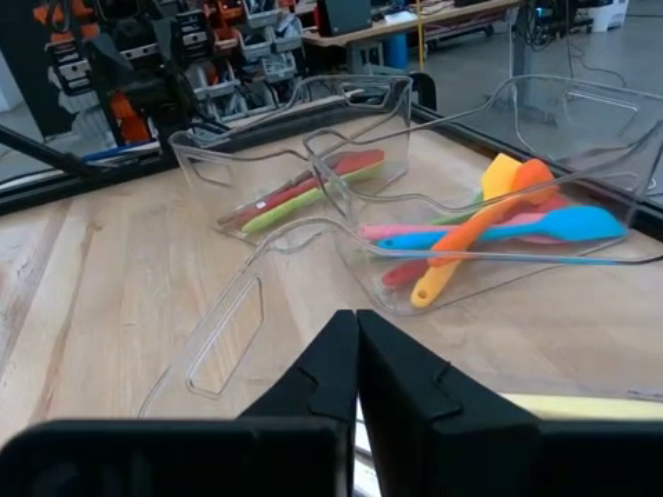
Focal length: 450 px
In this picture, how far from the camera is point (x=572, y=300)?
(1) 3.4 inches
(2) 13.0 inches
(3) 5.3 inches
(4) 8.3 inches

2

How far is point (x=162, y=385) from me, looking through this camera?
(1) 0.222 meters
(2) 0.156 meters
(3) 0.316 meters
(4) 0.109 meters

3

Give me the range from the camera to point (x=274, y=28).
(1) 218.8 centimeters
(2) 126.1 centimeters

1

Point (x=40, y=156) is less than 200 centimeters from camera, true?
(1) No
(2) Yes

2

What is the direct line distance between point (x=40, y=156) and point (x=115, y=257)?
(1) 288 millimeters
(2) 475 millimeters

1

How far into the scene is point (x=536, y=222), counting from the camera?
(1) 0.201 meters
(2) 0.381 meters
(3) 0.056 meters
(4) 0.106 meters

2

